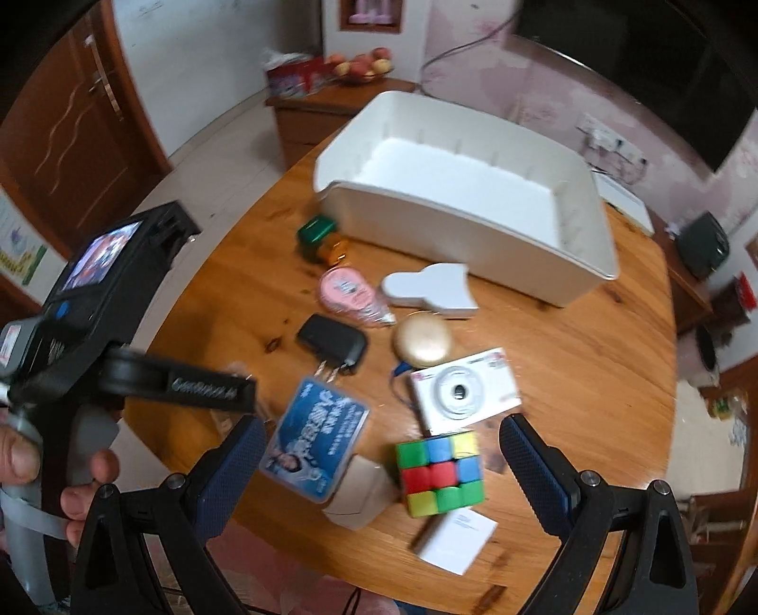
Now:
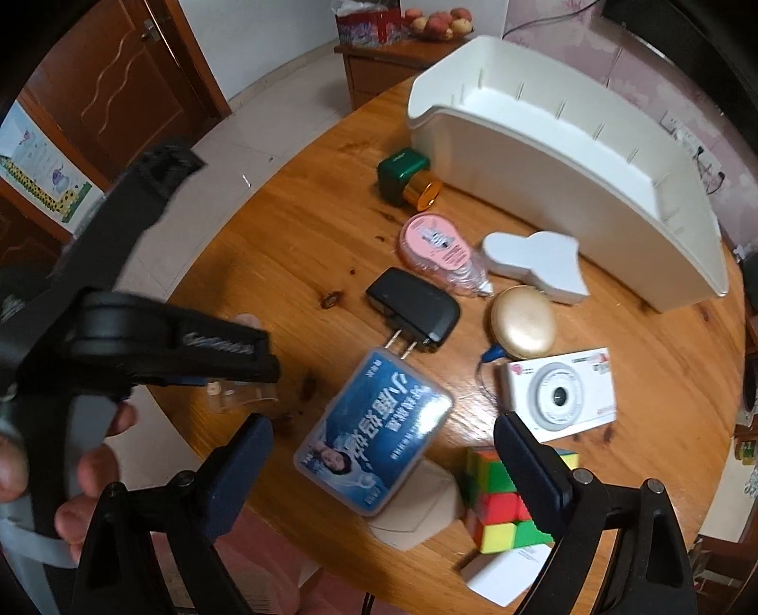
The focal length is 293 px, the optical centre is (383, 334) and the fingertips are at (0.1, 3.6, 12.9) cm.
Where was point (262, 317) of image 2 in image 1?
[222, 363]
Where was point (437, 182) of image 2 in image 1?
[344, 240]
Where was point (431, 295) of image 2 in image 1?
[343, 331]
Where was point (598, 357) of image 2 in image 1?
[493, 356]
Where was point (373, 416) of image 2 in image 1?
[311, 424]
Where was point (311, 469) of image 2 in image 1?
[272, 471]
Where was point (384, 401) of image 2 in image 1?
[317, 412]
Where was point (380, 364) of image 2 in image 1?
[311, 387]
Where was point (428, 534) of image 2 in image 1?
[373, 515]
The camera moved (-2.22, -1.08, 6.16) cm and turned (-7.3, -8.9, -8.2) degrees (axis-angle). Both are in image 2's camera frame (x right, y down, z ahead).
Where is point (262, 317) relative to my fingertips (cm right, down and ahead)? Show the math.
Match in image 1: (222, 363)
Lens distortion: too large to triangulate
Depth by eye ~ 20.7 cm
Right of the camera ~ -9.1 cm
Down from the camera ~ -1.2 cm
From the fingertips = (right, down, depth) - fingertips = (-9.1, -1.2, 20.7) - (0.1, 3.6, 12.9) = (-9.2, -4.8, 7.8) cm
Would the fingertips close on that exact spot? no
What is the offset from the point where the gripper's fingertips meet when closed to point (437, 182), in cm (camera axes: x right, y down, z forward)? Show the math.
Match in image 1: (344, 240)
Lens distortion: too large to triangulate
Depth by eye ~ 19.6 cm
Right of the camera ~ 4.0 cm
Down from the camera ~ -11.4 cm
From the fingertips = (right, down, depth) - fingertips = (4.0, -11.4, 19.6) - (0.1, 3.6, 12.9) = (3.9, -15.0, 6.7) cm
Would the fingertips close on that exact spot? no
